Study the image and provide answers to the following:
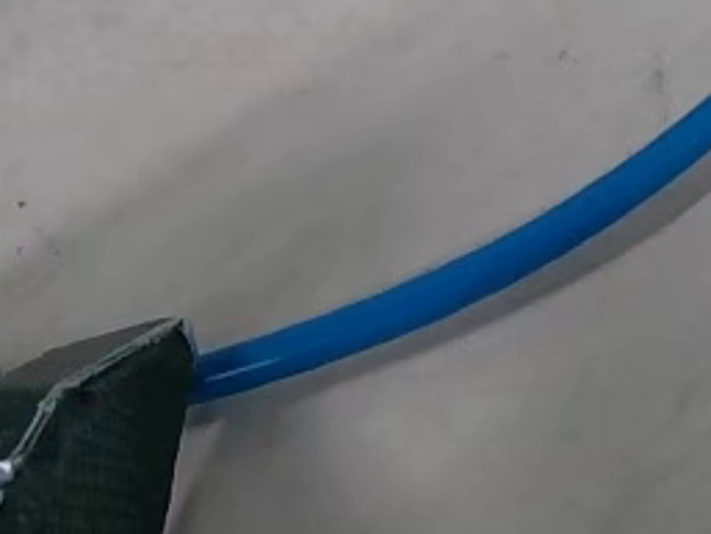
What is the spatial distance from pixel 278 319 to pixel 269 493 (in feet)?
0.065

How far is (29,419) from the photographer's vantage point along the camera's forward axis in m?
0.075

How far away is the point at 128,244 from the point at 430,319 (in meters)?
0.039

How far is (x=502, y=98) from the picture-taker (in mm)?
132

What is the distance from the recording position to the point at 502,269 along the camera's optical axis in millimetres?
107

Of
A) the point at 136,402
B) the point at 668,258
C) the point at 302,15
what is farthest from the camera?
the point at 302,15

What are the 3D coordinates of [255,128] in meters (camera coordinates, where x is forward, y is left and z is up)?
(0.137, 0.012, 0.017)

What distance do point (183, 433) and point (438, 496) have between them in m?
0.026

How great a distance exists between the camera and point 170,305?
0.392 ft

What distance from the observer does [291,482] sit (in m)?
0.104

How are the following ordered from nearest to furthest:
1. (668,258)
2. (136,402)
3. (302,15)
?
(136,402)
(668,258)
(302,15)

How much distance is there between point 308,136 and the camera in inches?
5.27

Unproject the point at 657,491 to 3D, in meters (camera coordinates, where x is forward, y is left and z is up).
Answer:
(0.097, -0.027, -0.020)

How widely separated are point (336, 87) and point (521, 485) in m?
0.061

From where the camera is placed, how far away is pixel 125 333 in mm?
93

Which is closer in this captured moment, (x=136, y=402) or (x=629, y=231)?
(x=136, y=402)

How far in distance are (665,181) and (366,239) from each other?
0.033 meters

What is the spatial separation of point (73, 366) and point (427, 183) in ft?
0.174

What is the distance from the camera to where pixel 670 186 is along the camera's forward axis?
11.7cm

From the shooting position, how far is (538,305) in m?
0.111

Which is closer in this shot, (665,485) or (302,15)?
(665,485)

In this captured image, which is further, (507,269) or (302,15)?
(302,15)

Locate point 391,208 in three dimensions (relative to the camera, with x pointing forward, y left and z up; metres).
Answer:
(0.123, -0.004, 0.007)
